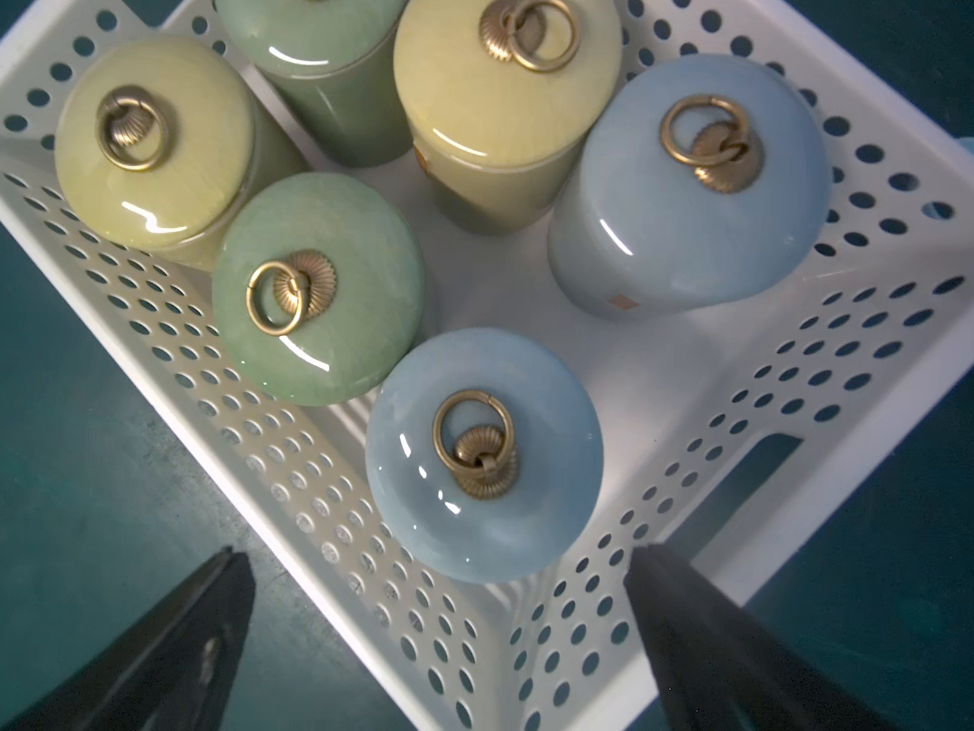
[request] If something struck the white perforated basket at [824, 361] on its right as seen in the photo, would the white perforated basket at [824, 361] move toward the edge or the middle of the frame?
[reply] The middle.
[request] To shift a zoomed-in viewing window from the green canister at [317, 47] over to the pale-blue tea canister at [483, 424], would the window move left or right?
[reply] Right.
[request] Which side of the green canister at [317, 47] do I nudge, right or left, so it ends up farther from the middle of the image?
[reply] Right.
